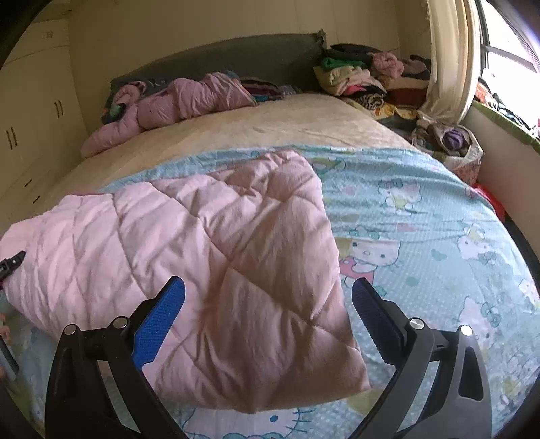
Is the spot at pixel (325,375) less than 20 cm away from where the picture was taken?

Yes.

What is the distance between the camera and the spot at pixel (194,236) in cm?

16.2 cm.

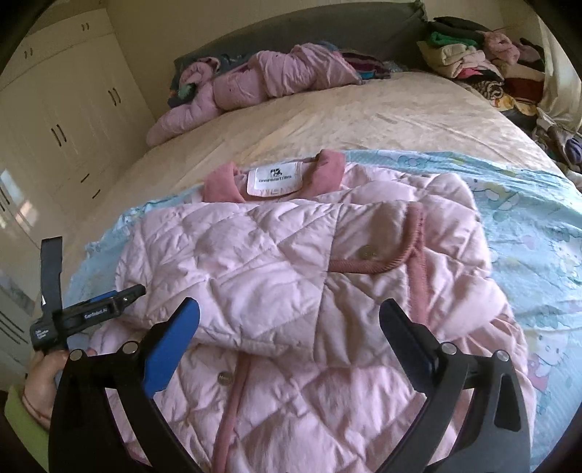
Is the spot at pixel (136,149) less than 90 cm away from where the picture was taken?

No.

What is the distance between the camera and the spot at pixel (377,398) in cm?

12.0 cm.

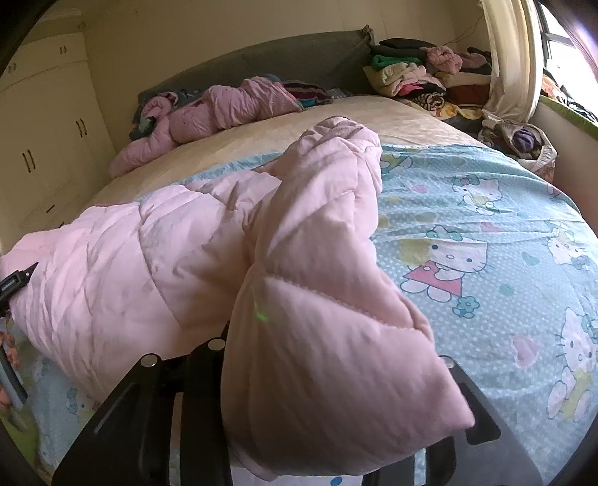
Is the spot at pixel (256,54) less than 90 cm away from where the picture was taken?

No.

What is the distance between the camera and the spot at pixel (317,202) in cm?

10.1 cm.

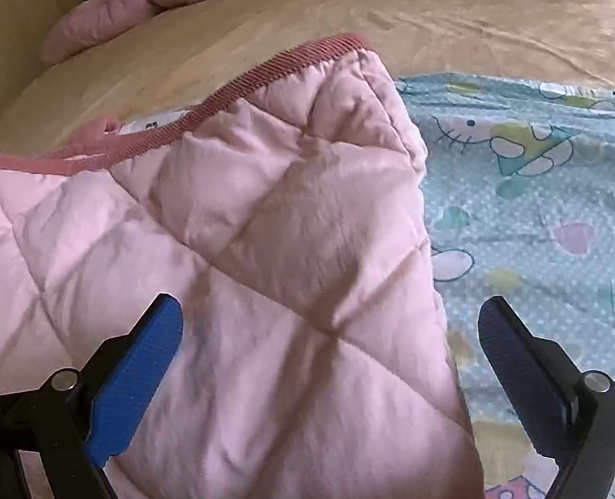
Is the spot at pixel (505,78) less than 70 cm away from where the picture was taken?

Yes.

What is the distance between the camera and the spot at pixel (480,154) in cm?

28.2 cm.

